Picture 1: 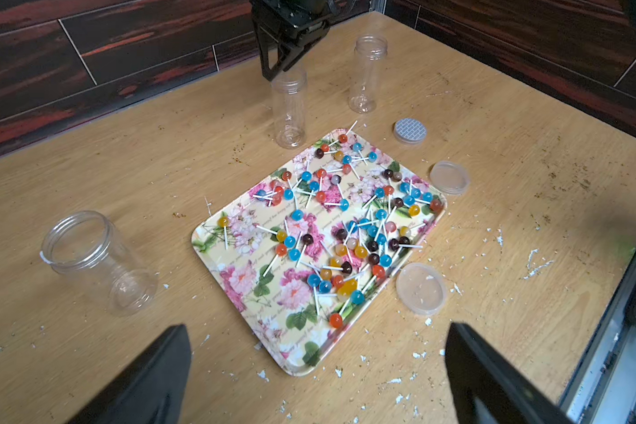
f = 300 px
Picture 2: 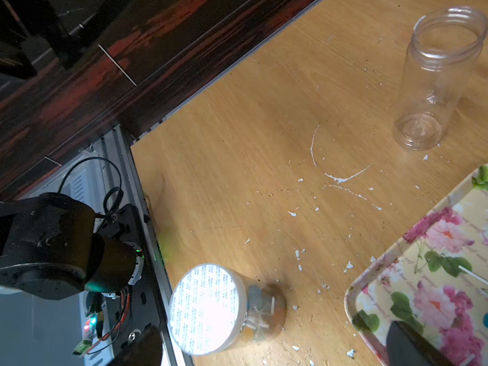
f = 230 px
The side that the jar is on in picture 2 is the right.
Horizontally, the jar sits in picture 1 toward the left.
